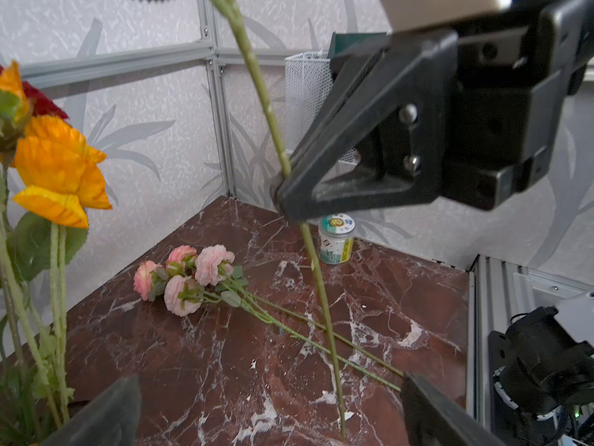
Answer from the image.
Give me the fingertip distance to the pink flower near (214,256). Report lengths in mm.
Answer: 420
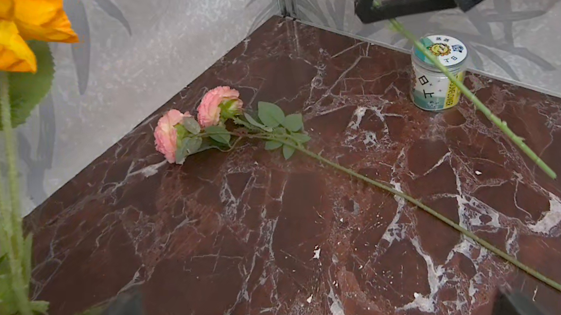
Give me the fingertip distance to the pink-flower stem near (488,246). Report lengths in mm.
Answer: 394
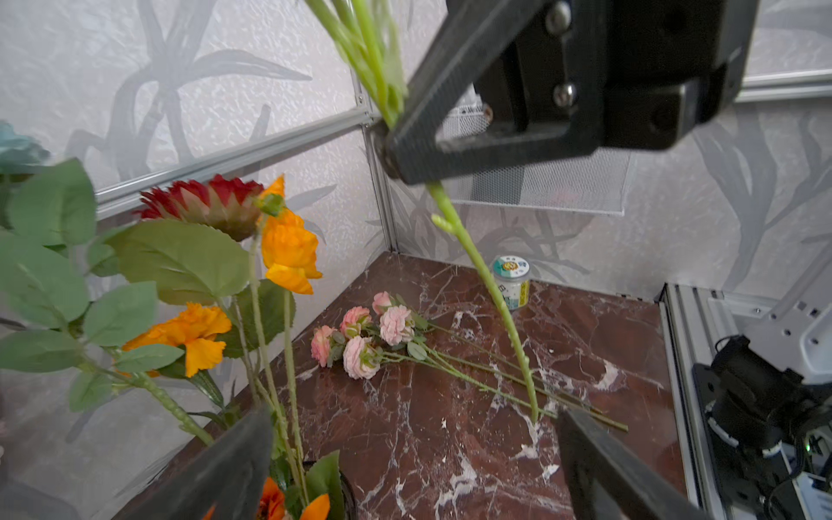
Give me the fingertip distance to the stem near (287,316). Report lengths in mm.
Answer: 187
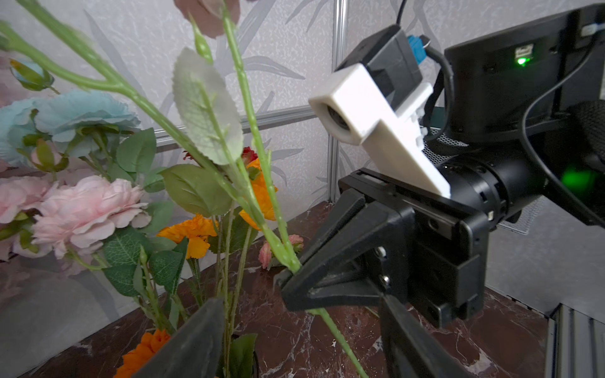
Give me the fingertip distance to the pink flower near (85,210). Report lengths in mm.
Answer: 191
